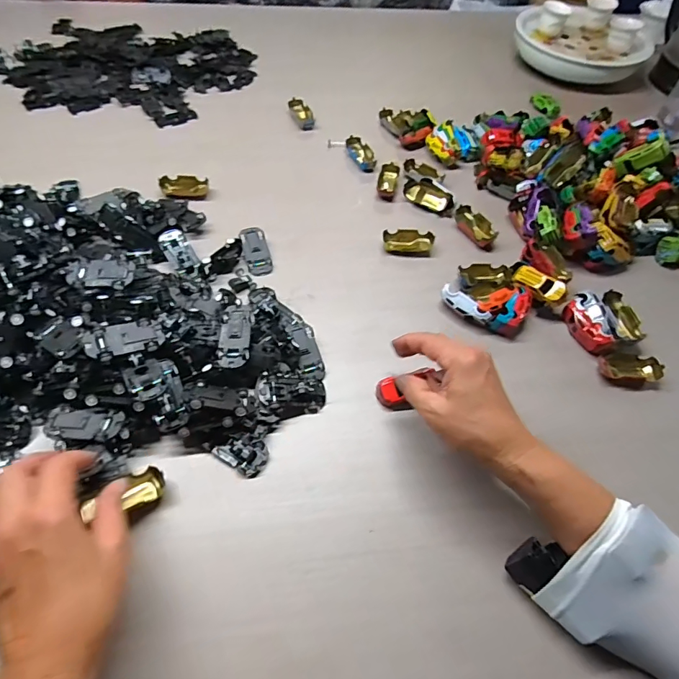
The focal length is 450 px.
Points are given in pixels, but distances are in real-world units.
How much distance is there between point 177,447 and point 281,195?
1.169ft

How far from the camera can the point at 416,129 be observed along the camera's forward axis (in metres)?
0.691

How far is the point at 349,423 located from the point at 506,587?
0.186 metres

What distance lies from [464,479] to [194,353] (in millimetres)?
276

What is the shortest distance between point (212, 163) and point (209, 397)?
1.322 ft

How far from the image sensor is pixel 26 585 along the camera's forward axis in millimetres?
259

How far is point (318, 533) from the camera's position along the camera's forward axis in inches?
14.72

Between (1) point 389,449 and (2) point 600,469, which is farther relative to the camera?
(2) point 600,469

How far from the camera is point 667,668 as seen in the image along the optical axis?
0.982ft

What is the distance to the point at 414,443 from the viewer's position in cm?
42.6

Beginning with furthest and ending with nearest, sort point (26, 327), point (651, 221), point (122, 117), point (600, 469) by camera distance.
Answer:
point (122, 117) > point (651, 221) > point (600, 469) > point (26, 327)

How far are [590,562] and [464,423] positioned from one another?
0.406 ft

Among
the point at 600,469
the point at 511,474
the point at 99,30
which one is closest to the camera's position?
the point at 511,474

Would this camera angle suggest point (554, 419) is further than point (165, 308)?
Yes

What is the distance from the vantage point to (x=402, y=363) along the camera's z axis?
0.473 metres

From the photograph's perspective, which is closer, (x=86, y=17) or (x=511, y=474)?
(x=511, y=474)

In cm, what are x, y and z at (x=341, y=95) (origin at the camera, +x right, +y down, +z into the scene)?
(0.4, -41.6, 76.6)

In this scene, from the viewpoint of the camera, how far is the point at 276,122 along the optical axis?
2.352 feet

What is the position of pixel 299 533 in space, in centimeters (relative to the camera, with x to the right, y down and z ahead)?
(-3.3, 16.0, 37.1)

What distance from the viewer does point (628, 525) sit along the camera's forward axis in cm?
31.0

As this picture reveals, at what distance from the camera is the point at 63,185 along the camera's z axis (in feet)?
1.928

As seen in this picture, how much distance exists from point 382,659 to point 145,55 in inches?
36.87

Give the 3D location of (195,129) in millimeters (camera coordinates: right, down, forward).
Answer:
(-222, -324, 694)
